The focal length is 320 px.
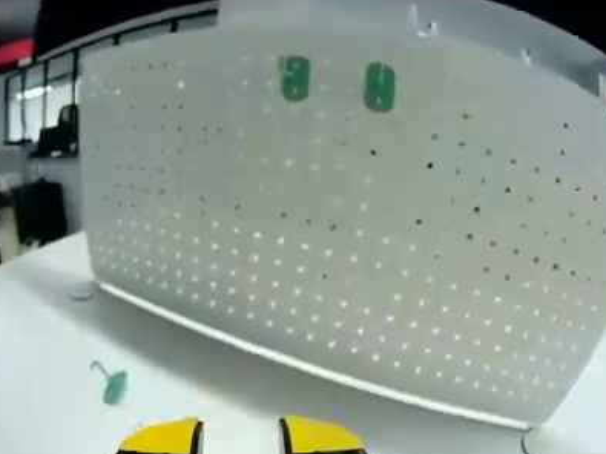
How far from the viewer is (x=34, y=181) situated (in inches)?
73.62

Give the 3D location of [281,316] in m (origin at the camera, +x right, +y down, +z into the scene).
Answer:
(-0.023, 0.100, 0.355)

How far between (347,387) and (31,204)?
2.657m

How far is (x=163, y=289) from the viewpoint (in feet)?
1.311

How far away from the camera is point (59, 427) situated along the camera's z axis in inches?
7.79

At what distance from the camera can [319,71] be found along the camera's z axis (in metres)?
0.274

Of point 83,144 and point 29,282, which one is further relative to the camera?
point 29,282

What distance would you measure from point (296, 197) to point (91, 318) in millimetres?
330

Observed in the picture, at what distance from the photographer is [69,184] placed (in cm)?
209.2

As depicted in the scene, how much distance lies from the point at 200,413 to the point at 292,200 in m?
0.231

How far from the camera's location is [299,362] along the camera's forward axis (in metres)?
0.364

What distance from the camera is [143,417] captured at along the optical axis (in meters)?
0.246

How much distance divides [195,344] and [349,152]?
28.8 cm

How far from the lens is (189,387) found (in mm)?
301

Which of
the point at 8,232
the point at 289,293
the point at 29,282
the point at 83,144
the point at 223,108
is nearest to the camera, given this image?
the point at 223,108

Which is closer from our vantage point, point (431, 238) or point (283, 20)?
point (431, 238)

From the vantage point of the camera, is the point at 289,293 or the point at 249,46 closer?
the point at 249,46

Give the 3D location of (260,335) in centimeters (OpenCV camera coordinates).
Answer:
(-4.9, 12.9, 37.1)

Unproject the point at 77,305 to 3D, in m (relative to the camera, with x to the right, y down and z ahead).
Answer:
(-0.332, 0.112, 0.388)

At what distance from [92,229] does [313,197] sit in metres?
0.343

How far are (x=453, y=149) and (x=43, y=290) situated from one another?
0.594 meters

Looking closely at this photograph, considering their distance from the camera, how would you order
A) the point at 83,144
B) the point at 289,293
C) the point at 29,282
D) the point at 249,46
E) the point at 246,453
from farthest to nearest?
the point at 29,282, the point at 83,144, the point at 289,293, the point at 249,46, the point at 246,453

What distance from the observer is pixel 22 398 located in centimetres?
20.8
